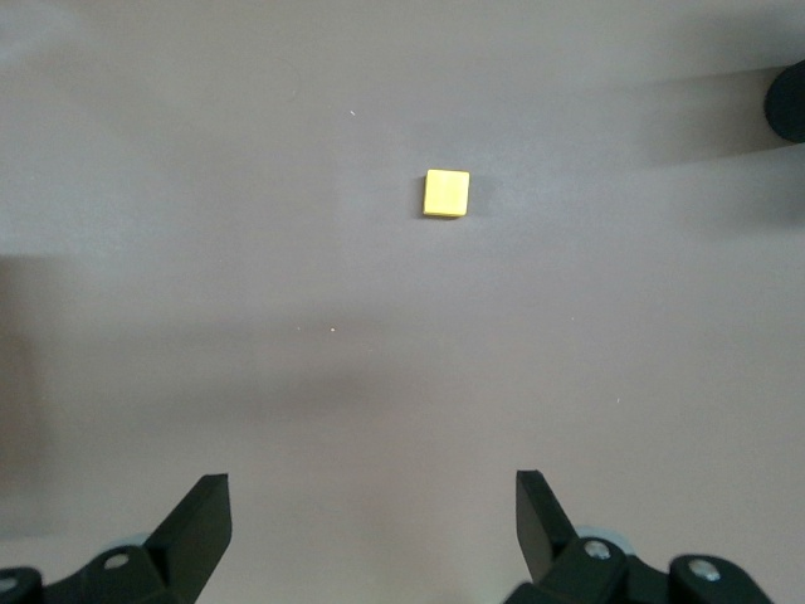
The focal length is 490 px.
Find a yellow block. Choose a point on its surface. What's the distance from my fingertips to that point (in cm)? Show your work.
Where the fingertips would meet: pixel (373, 481), depth ≈ 16.4 cm
Yellow block: pixel (445, 185), depth ≈ 57.2 cm
Forward = object depth − fingertip depth = 57.2 − 16.4 = 40.8 cm
Right of the fingertips ≈ 5.8 cm
Down from the fingertips ≈ -19.9 cm
Total distance = √(forward² + right² + down²) = √(40.8² + 5.8² + (-19.9)²) = 45.8 cm
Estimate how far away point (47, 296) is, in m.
0.638
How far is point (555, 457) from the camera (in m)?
0.658
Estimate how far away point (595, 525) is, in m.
0.670
